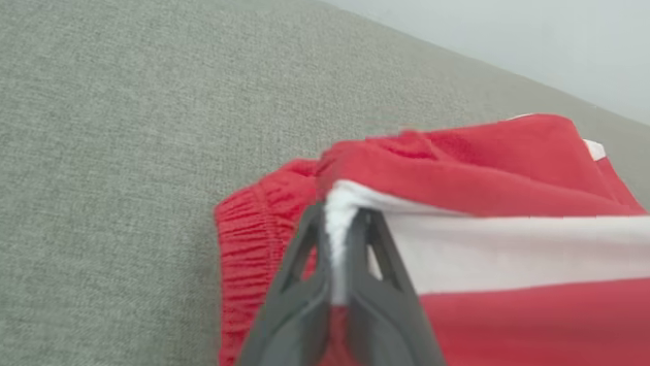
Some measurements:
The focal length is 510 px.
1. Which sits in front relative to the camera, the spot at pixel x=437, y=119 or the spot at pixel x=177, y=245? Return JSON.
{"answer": "spot at pixel x=177, y=245"}
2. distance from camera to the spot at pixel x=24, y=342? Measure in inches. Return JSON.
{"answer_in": 5.7}
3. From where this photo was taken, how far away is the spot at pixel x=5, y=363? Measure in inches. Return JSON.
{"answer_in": 5.5}
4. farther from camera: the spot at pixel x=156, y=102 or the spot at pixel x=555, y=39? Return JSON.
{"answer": "spot at pixel x=555, y=39"}
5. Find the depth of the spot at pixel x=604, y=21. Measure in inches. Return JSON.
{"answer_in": 22.9}
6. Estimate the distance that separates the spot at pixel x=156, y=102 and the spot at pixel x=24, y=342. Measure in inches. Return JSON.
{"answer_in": 4.5}
